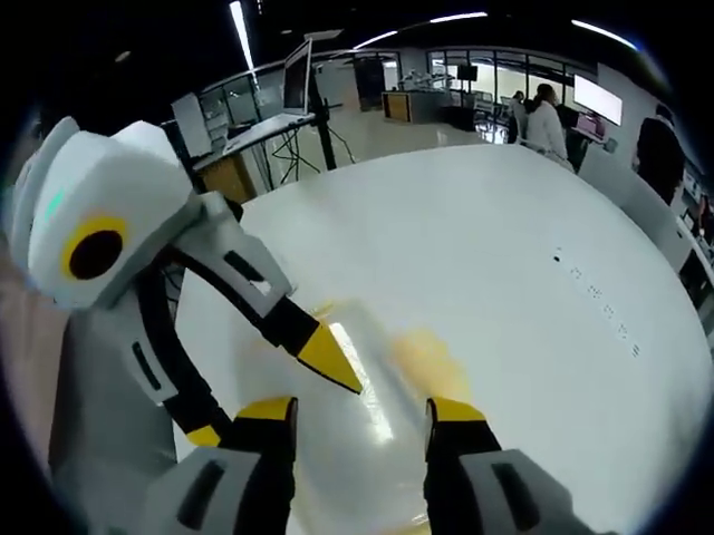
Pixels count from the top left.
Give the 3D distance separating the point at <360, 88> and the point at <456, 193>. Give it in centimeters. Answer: 580.6 cm
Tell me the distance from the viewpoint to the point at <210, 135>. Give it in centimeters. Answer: 377.7 cm
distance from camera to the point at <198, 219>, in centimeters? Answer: 8.9 cm
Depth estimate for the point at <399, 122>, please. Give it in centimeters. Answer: 392.8 cm
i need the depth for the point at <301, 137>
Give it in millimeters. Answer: 3431 mm
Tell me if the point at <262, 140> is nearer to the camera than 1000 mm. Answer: yes
